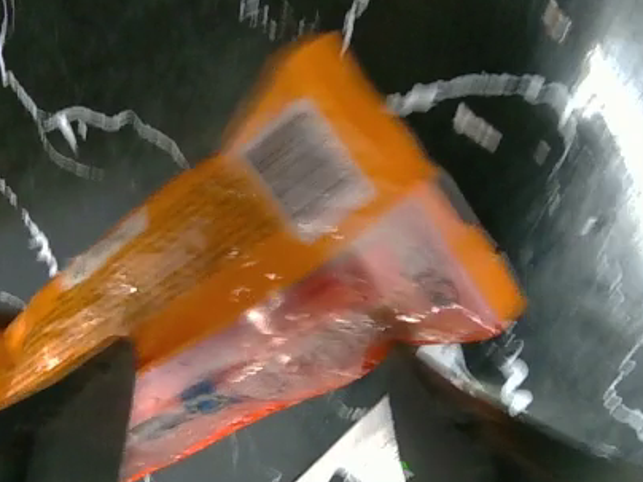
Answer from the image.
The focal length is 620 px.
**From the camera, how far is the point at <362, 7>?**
I'd estimate 0.135 m.

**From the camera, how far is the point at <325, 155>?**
I'd estimate 0.120 m.

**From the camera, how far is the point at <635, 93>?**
I'd estimate 0.127 m.

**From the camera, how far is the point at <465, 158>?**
I'd estimate 0.138 m.

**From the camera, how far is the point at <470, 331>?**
I'd estimate 0.132 m.

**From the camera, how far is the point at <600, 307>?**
I'd estimate 0.140 m.

